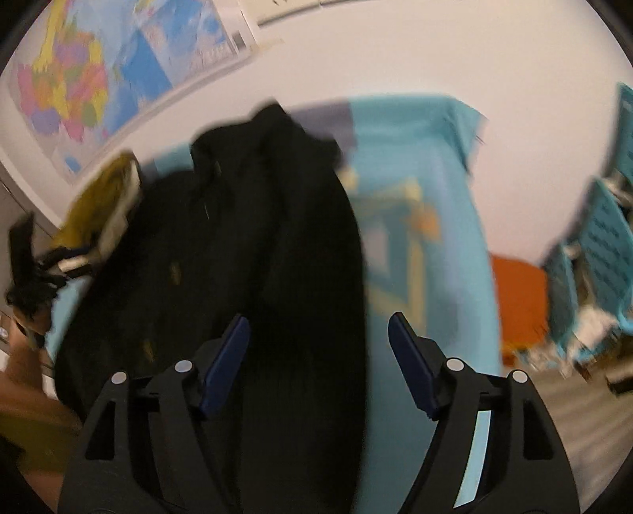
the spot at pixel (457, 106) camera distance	23.1 cm
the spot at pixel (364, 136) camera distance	30.2 cm
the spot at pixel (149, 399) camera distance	5.9 cm
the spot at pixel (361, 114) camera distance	28.2 cm
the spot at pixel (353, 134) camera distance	30.5 cm
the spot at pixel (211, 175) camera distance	28.4 cm
